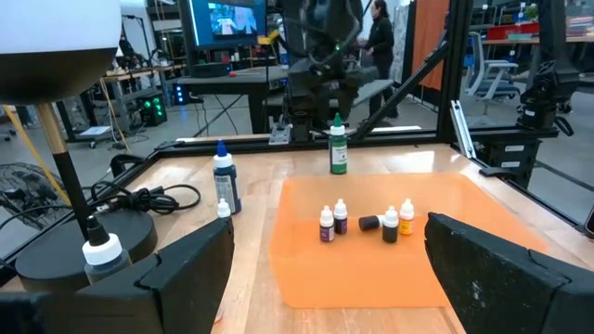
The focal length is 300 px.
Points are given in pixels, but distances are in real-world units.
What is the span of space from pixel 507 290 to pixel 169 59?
14.878 ft

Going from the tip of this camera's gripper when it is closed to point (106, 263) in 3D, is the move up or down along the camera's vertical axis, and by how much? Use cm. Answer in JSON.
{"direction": "down", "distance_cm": 5.8}

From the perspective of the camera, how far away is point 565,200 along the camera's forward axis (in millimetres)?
1853

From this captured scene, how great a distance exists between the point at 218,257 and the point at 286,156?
24.43 inches

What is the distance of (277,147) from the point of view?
0.742 metres

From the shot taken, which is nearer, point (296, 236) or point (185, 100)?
point (296, 236)

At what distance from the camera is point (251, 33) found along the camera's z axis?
1.422 m

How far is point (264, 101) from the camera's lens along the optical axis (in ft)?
3.562

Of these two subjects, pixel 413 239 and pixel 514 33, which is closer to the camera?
pixel 413 239

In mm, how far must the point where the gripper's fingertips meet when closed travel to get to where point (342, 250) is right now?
281

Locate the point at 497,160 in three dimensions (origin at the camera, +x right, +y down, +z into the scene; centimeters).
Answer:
(47.3, -2.1, 71.4)

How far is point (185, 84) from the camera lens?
120.8 centimetres

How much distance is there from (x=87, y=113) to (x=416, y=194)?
4206mm

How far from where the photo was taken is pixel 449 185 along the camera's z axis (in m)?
0.411

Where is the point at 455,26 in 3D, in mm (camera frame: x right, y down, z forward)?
(326, -301, 623)

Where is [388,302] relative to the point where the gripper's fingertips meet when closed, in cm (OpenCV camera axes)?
(7.7, 11.1, 18.2)

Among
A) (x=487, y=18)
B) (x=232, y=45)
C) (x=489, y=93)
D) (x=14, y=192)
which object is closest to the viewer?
(x=232, y=45)

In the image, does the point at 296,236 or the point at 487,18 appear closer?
the point at 296,236

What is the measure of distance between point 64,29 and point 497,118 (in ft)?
11.672

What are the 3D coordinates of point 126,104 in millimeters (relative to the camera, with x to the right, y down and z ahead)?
(-2065, -783, 3564)

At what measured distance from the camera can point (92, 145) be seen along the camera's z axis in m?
3.468

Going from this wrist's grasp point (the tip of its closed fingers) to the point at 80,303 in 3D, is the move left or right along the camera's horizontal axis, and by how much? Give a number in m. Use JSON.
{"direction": "left", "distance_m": 0.041}

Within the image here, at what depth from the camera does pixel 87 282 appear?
33.3 centimetres

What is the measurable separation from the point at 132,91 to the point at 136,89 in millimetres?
103

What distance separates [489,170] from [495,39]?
380.0cm

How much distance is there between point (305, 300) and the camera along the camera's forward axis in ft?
0.963

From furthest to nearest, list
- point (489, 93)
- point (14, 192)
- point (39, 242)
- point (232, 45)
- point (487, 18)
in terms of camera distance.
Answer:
point (487, 18)
point (489, 93)
point (14, 192)
point (232, 45)
point (39, 242)
